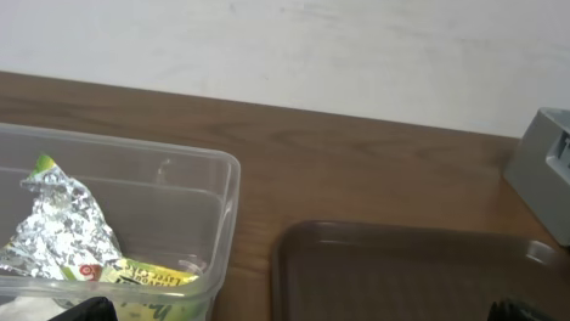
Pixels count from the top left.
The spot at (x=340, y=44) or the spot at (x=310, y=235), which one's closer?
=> spot at (x=310, y=235)
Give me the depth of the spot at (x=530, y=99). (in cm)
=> 62.7
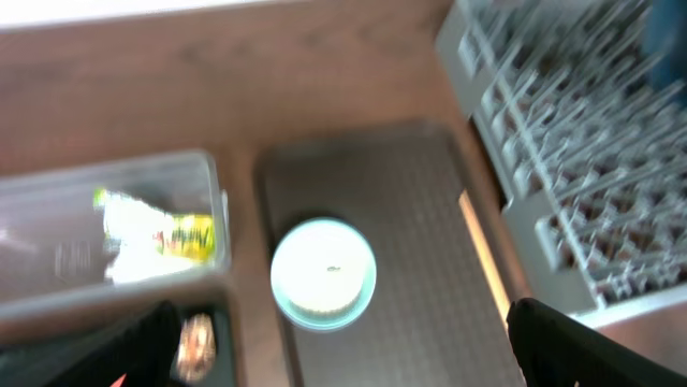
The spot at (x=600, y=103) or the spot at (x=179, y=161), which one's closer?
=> spot at (x=179, y=161)
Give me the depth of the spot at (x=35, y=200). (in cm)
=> 39.8
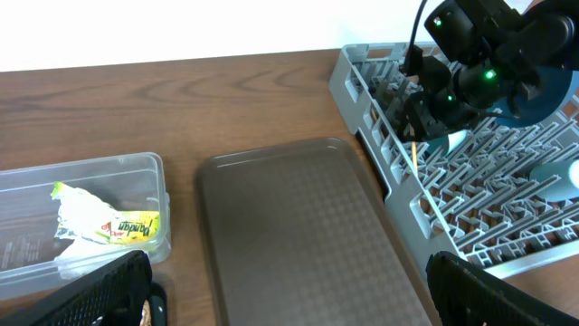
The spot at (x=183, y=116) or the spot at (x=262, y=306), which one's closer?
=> spot at (x=262, y=306)
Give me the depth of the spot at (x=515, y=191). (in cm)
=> 54.4
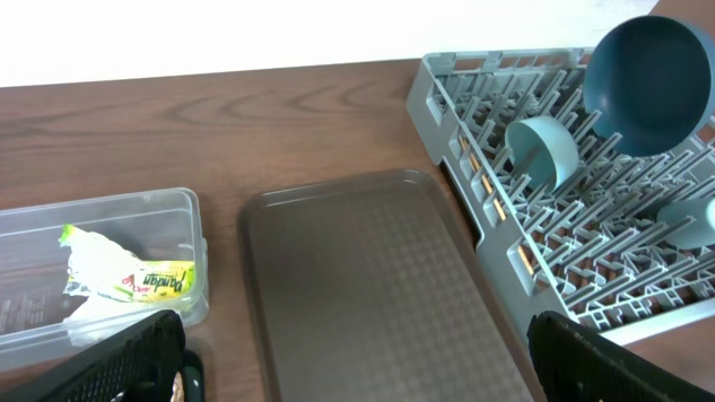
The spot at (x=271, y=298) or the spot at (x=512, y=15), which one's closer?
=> spot at (x=271, y=298)
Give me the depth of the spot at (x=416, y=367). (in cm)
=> 42.2
